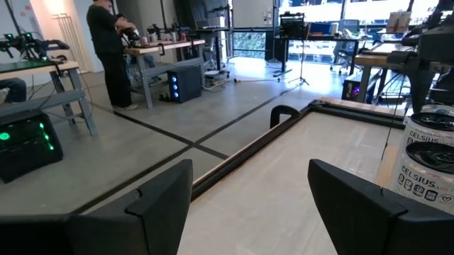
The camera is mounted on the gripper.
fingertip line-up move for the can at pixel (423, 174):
16.1 cm to the right; 5.1 cm down
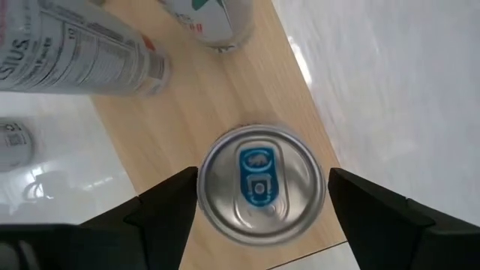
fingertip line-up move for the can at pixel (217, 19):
2.5 cm to the left; 6.9 cm up
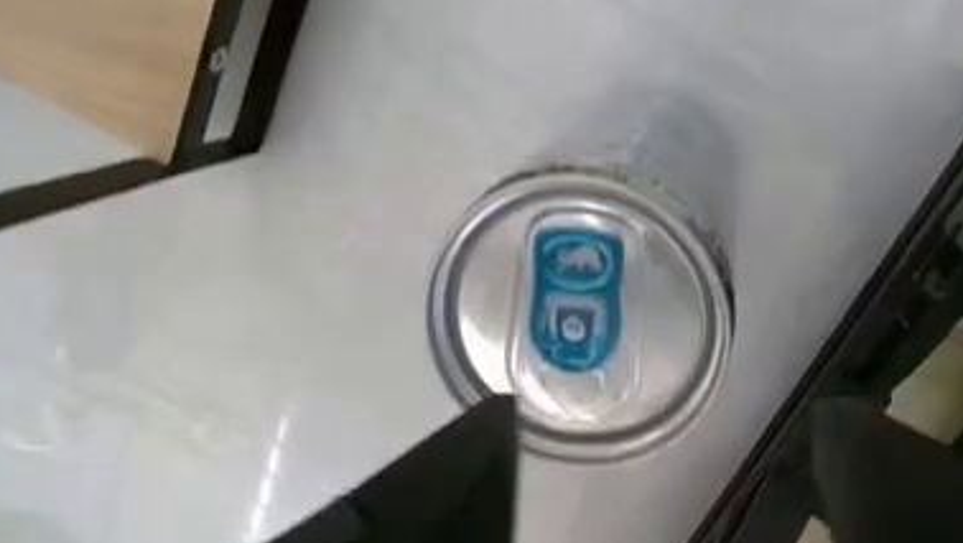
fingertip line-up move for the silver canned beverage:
1.3 cm to the left; 1.0 cm up
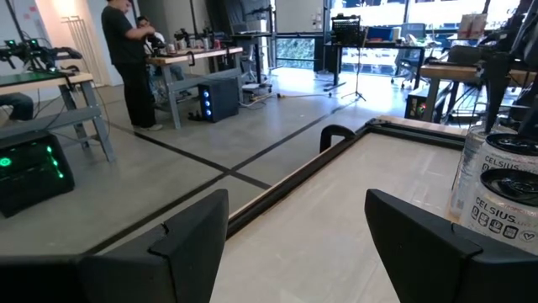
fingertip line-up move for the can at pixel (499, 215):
16.2 cm to the right; 5.7 cm down
